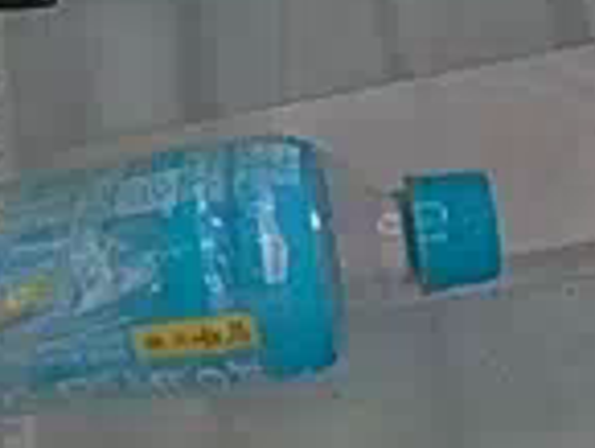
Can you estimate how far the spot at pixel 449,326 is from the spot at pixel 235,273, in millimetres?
About 191mm, straight-line.
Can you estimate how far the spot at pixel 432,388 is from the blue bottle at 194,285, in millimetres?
About 192mm, straight-line.
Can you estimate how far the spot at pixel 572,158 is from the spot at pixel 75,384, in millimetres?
About 228mm, straight-line.
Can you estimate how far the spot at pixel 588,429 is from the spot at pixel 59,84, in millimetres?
About 287mm, straight-line.
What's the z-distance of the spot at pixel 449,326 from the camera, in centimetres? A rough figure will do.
38cm or so.
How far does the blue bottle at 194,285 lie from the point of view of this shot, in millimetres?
I'd say 210mm.
